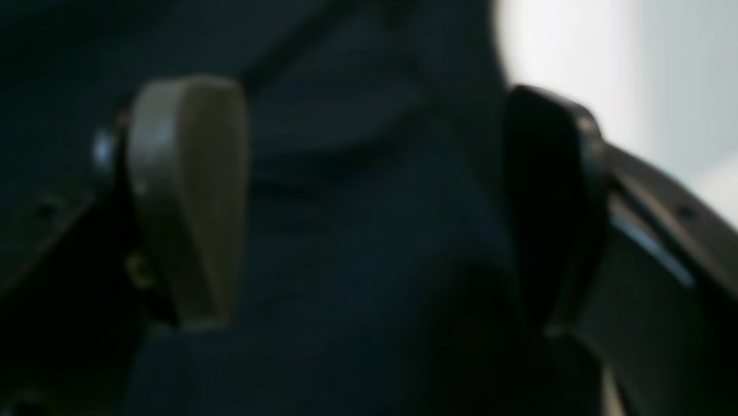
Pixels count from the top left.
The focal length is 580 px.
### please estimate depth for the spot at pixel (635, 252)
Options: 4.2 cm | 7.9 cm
7.9 cm

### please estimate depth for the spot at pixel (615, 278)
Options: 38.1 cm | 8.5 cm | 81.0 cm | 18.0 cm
8.5 cm

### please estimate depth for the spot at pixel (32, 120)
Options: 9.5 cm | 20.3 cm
20.3 cm

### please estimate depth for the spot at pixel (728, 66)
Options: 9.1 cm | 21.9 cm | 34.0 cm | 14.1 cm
21.9 cm

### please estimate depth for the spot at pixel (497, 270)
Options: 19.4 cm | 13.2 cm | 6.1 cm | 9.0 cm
19.4 cm

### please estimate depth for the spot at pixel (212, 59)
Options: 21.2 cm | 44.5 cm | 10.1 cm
21.2 cm

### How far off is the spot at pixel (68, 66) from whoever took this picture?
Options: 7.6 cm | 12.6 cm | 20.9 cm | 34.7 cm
20.9 cm

